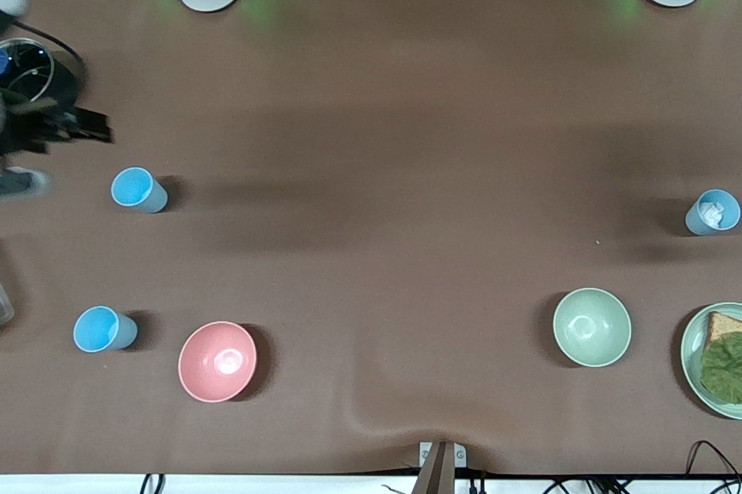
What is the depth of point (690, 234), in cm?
107.3
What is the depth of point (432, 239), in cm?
108.7
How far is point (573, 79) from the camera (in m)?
1.20
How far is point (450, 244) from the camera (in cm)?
108.1
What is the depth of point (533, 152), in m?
1.14
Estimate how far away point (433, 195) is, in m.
1.12
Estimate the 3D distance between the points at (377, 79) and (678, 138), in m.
0.63
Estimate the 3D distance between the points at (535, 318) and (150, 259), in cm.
73.8
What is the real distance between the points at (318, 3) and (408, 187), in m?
0.49
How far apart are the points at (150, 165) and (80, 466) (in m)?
0.56
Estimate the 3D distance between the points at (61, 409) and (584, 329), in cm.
93.3
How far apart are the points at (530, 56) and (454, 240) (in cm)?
44.3
